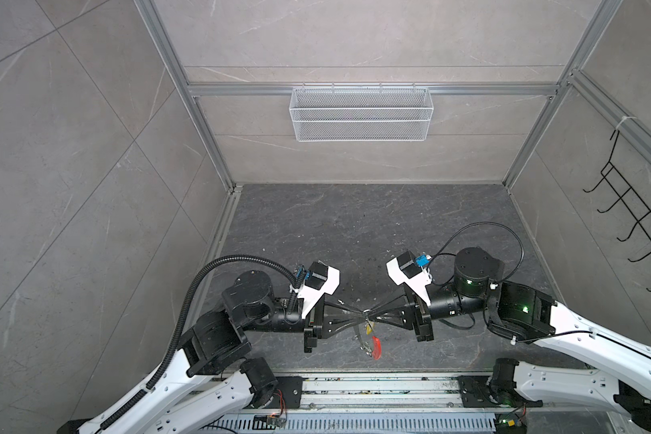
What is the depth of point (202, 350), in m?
0.434
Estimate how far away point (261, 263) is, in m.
0.414
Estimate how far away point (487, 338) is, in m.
0.843
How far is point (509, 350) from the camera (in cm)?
82.2
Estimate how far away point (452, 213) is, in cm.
113.8
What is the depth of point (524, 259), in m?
1.007
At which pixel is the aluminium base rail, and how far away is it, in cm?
(333, 403), 74.5 cm
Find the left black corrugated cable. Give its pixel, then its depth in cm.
(279, 271), 43.0 cm
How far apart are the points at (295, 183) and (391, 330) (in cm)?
70.0
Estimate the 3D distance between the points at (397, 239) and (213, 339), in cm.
72.3
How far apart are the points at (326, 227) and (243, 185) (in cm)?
43.5
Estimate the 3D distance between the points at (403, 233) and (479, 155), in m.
0.451
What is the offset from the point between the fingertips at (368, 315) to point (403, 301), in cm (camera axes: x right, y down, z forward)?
5.7, -3.4, -3.0
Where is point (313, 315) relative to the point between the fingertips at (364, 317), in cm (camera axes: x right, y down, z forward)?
-8.3, -2.1, -4.4
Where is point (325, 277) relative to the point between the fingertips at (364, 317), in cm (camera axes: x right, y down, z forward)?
-6.1, -8.9, -7.2
